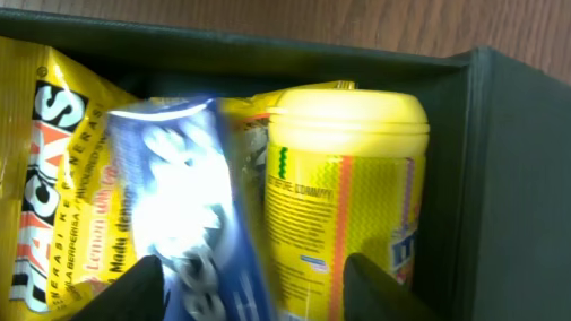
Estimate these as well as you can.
Which way is the yellow packet at (37, 234) from the fingertips, left or right, and how far? Just about 7.8 cm to the left.
Which way is the container at (348, 135) from the fingertips, left or right, and how far? Just about 2.8 cm to the right.
Along the gripper's forward direction, how far do the fingertips have left to the container at (348, 135)? The container at (348, 135): 2.5 cm.
I'd like to know the vertical offset, gripper frame, from my fingers' line to the container at (348, 135). Looks like 3.2 cm up.
